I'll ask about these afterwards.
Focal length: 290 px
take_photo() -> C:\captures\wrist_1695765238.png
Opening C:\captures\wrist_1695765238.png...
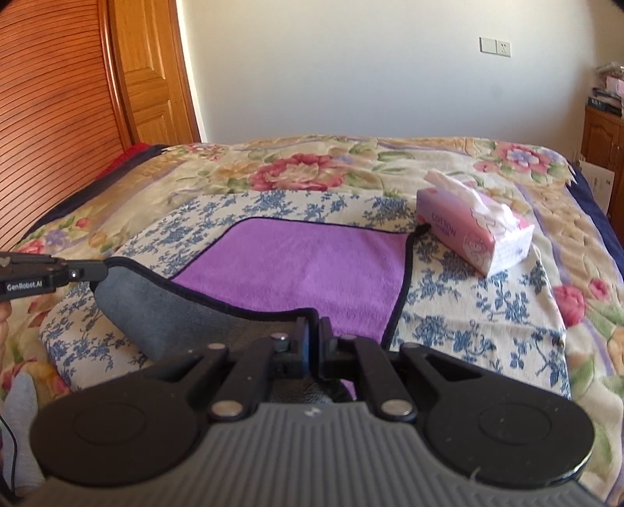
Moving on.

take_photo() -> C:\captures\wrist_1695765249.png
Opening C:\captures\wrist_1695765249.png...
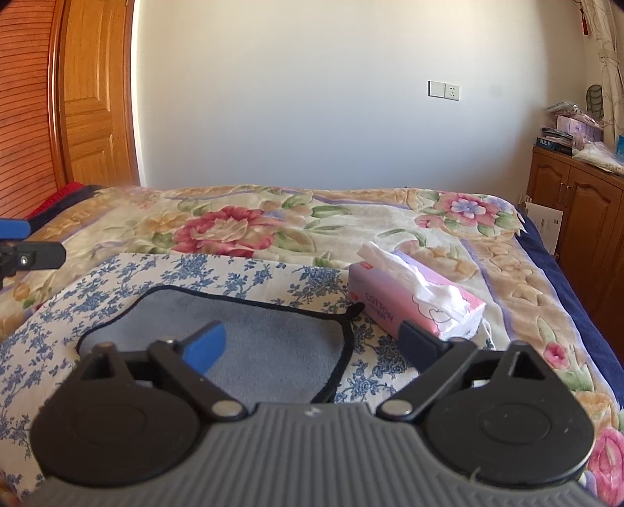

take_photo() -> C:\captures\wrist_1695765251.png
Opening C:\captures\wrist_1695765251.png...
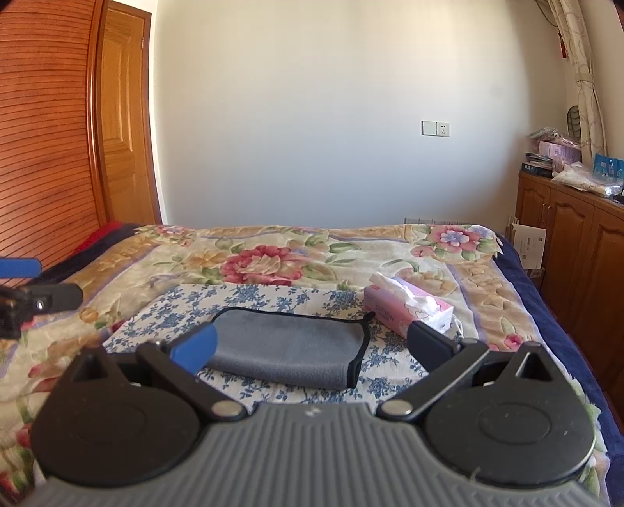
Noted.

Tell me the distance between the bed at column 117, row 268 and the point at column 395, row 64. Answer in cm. 173.3
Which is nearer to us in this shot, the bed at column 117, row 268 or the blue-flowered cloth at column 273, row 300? blue-flowered cloth
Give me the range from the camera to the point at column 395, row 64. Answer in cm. 138.7
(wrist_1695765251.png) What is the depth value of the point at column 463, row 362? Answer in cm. 7.2
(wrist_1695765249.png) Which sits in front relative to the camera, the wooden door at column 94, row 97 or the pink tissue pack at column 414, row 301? pink tissue pack
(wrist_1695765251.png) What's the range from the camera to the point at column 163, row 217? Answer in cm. 204.2
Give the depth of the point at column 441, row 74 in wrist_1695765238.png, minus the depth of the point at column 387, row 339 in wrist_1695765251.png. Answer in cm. 71.0
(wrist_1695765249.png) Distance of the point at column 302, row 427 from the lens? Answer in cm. 5.1
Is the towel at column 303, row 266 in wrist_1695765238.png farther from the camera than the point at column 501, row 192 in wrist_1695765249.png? Nope
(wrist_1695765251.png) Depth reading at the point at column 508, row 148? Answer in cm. 142.7
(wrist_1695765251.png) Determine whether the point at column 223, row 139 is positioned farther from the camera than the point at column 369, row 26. Yep
